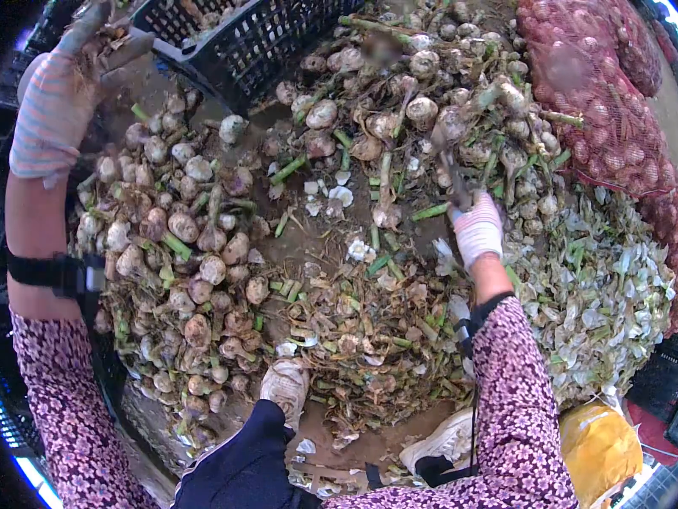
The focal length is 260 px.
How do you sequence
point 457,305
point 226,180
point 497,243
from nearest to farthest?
point 497,243 → point 226,180 → point 457,305

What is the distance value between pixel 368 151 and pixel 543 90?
0.420m

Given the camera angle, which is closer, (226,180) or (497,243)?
(497,243)

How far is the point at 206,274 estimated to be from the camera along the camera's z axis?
38.5 centimetres

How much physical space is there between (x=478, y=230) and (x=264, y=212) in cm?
36.3

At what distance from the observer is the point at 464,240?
364mm

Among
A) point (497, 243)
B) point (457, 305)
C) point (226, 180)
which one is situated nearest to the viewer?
point (497, 243)

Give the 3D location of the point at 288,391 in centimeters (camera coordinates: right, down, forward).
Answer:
(-10.1, 26.4, 45.2)

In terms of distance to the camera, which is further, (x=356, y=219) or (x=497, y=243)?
(x=356, y=219)

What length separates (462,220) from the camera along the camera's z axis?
0.375 m

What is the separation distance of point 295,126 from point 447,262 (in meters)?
0.388

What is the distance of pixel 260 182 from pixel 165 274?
0.778ft

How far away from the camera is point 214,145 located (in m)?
0.453

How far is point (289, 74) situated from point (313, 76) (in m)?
0.048

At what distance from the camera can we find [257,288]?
432mm

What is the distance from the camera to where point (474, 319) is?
1.083ft

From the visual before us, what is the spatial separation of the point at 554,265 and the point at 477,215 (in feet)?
0.937

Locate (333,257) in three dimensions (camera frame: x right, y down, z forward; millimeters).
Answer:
(-11, 5, 483)

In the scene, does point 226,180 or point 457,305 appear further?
point 457,305

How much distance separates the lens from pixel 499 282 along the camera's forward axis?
0.314 metres

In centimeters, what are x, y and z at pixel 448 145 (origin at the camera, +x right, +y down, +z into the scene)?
(16.7, -16.8, 35.3)

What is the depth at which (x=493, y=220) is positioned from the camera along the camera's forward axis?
14.00 inches

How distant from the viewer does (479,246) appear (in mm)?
352
